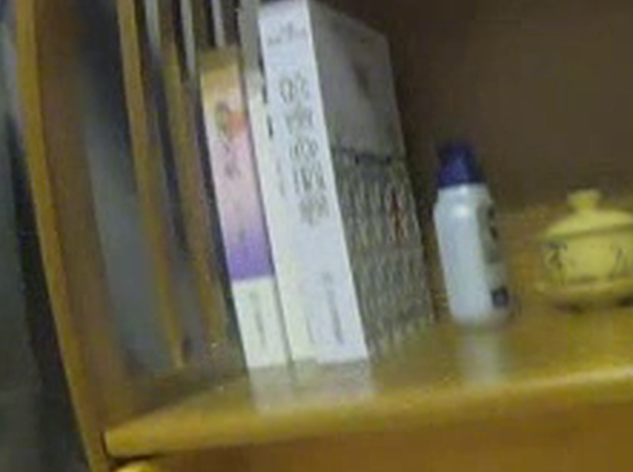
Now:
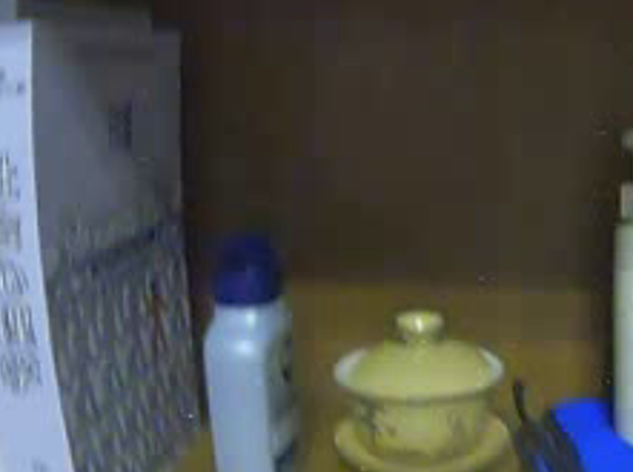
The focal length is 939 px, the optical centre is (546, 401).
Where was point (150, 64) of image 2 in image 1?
[373, 50]
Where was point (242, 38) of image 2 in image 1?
[429, 43]
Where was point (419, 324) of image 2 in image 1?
[584, 198]
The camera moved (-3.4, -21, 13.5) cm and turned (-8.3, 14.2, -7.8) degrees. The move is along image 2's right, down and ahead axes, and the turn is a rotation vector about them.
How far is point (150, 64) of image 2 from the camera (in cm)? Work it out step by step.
Same point in image 1: (373, 50)
Lens distortion: too large to triangulate
Depth ~ 38.7 cm
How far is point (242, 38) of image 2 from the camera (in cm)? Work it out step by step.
Same point in image 1: (429, 43)
Lens distortion: too large to triangulate
Depth ~ 46.1 cm
